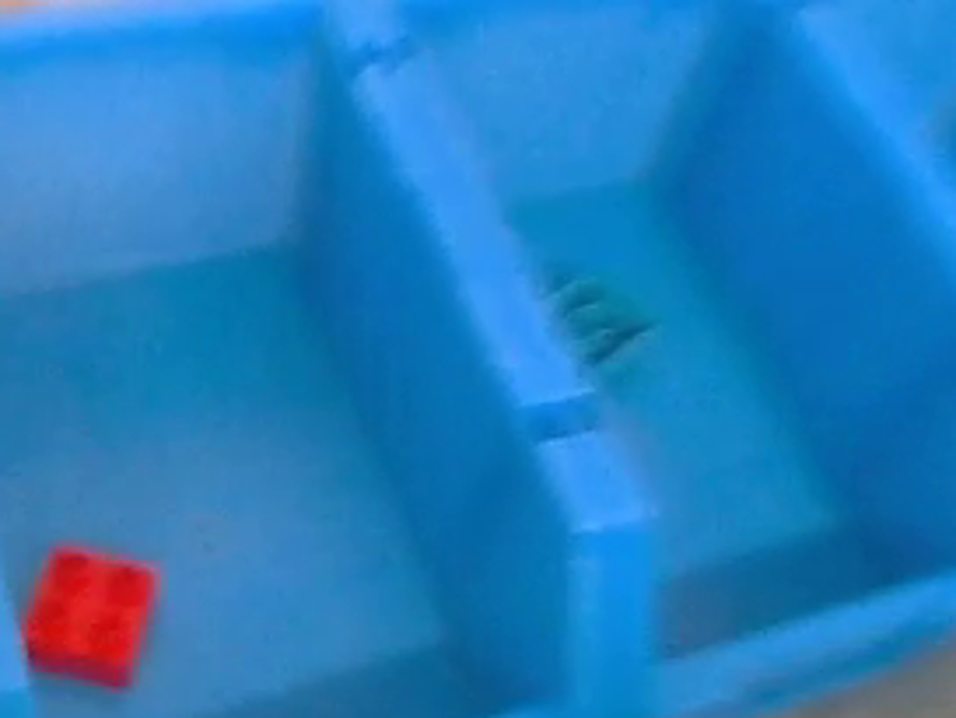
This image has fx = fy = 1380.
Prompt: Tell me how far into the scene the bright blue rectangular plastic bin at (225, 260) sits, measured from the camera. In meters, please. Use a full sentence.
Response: In this image, the depth of the bright blue rectangular plastic bin at (225, 260) is roughly 0.498m.

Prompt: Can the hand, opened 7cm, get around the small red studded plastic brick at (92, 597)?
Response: yes

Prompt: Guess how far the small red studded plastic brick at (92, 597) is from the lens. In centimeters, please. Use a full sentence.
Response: Relative to the camera, the small red studded plastic brick at (92, 597) sits at a depth of 39.7cm.

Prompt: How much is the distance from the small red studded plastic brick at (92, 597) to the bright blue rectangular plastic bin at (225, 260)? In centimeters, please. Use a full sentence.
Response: Measured in 3D, the distance from the small red studded plastic brick at (92, 597) to the bright blue rectangular plastic bin at (225, 260) is 15.0cm.

